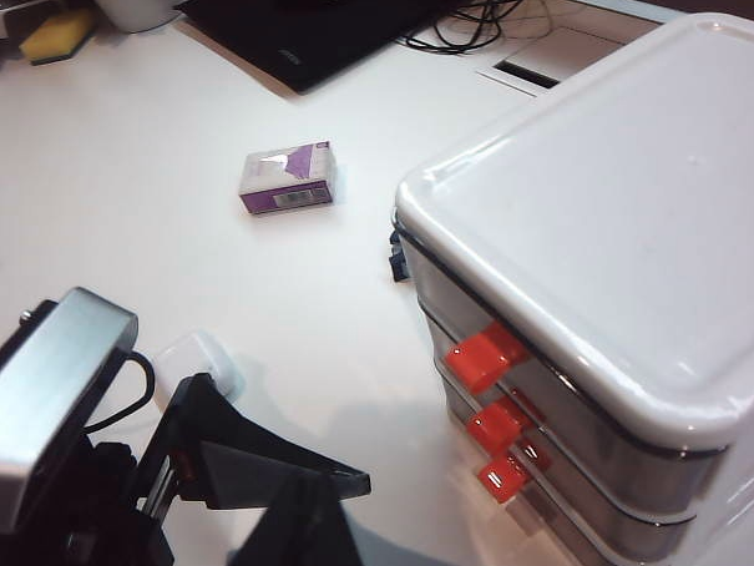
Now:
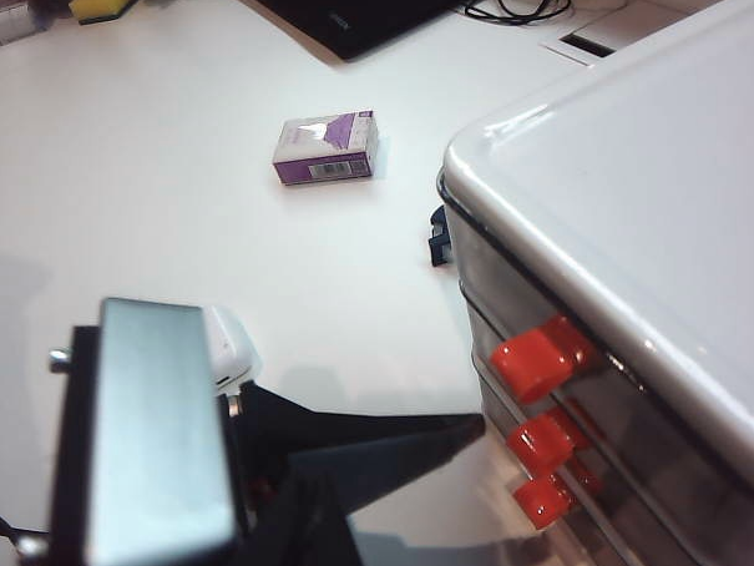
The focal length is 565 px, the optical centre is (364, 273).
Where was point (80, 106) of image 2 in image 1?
[40, 147]
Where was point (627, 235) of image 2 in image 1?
[543, 255]
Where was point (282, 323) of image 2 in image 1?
[260, 344]
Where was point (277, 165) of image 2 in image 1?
[243, 196]
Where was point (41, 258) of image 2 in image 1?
[18, 300]
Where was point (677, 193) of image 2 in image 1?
[580, 220]
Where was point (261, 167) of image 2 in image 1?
[228, 199]
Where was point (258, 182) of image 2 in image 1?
[226, 213]
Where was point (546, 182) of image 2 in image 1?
[480, 216]
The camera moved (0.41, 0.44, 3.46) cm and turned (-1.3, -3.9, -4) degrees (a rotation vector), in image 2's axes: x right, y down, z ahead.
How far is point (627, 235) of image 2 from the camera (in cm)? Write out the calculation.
Match in image 1: (543, 255)
Lens distortion: small
Without the rotation = (543, 255) rotated by (1.3, 3.9, 4) degrees = (588, 256)
Disparity in x = 588 - 627 = -39 px
Pixels from centre = 588 - 364 = 224 px
Depth = (focal length * move right - pixels from centre * move ahead) / disparity = (565 * 0.41 - 224 * 3.46) / (-39) = (231.65 - 775.04) / (-39) = -543.39 / (-39) = 13.9 cm
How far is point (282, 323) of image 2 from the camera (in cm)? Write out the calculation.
Match in image 1: (260, 344)
Lens distortion: small
Without the rotation = (260, 344) rotated by (1.3, 3.9, 4) degrees = (295, 324)
Disparity in x = 295 - 282 = 13 px
Pixels from centre = 295 - 364 = -69 px
Depth = (focal length * move right - pixels from centre * move ahead) / disparity = (565 * 0.41 - (-69) * 3.46) / 13 = (231.65 - (-238.74)) / 13 = 470.39 / 13 = 36.2 cm
